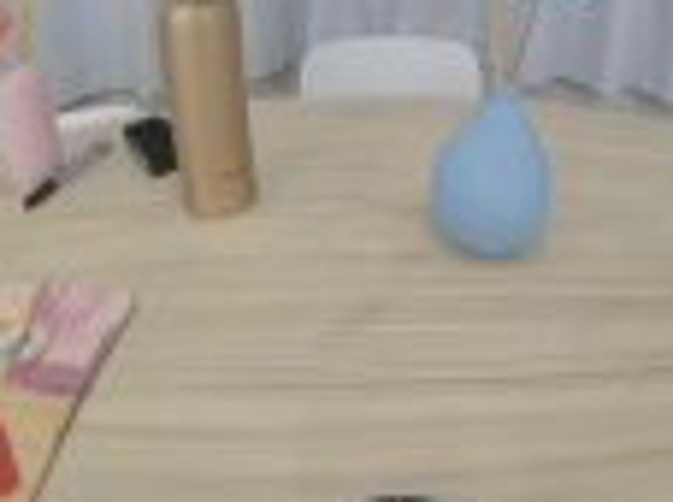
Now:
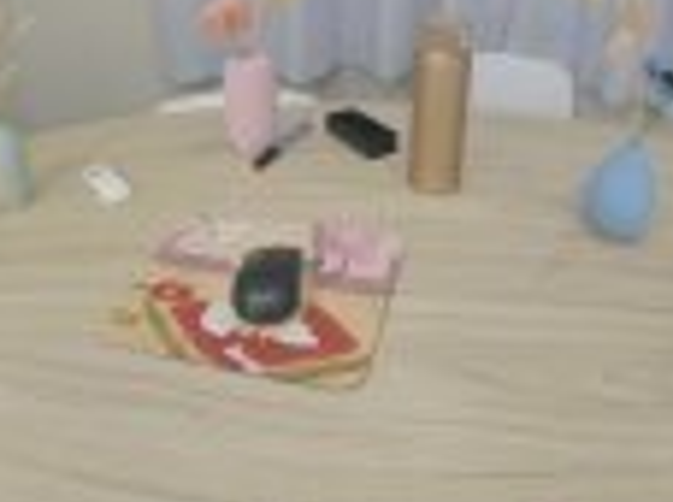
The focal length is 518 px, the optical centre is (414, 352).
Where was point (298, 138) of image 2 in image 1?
[87, 163]
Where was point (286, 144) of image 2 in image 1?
[68, 173]
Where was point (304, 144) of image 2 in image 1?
[93, 169]
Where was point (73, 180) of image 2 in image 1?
out of view
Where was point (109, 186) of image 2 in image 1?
out of view
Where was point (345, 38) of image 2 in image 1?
hidden
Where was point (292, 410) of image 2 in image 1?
out of view
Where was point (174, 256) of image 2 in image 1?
out of view
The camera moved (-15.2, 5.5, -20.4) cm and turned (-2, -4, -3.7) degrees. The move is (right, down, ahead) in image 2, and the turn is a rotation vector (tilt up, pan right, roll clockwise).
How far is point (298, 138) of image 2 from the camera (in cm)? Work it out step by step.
In image 1: (87, 163)
Lens distortion: too large to triangulate
Estimated depth: about 68.5 cm
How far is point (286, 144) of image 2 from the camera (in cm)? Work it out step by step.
In image 1: (68, 173)
Lens distortion: too large to triangulate
Estimated depth: about 66.5 cm
